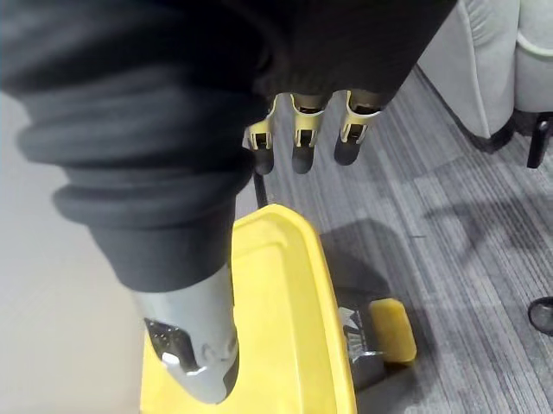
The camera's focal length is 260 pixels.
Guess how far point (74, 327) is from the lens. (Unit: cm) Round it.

37

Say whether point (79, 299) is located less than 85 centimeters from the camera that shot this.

Yep

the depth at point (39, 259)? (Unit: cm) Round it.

38

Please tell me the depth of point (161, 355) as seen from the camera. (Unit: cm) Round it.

6

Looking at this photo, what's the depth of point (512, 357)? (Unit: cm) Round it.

45

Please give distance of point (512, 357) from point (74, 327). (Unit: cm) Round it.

72

